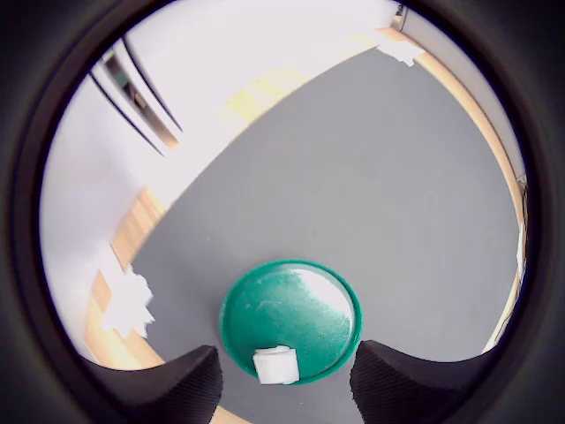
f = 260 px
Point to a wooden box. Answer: I don't see the wooden box anywhere in the frame.
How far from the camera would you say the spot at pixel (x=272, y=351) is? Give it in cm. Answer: approx. 12.9 cm
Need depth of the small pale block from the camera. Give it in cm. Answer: approx. 12.0 cm
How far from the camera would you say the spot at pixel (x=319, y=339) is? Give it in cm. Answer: approx. 13.4 cm
